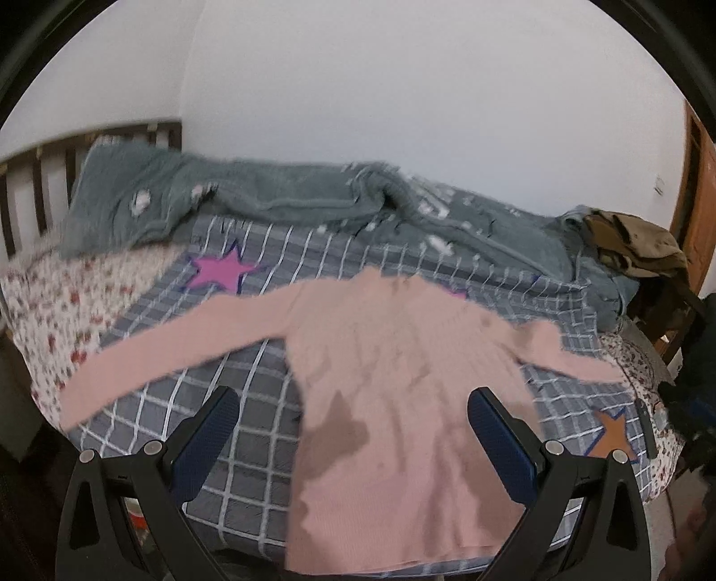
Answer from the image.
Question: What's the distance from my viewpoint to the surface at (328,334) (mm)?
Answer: 370 mm.

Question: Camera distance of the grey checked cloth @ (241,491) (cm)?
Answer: 21.5 cm.

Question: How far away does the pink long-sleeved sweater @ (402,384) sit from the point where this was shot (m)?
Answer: 0.317 m.

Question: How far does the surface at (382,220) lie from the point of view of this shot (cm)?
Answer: 60.0 cm.

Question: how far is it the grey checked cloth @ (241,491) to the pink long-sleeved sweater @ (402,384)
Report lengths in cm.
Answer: 21.9 cm.

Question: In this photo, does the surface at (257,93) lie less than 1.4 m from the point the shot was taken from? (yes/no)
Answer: Yes.

